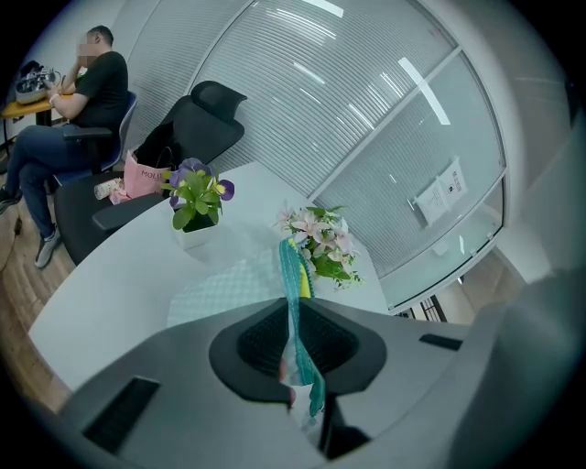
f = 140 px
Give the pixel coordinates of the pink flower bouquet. (321, 241)
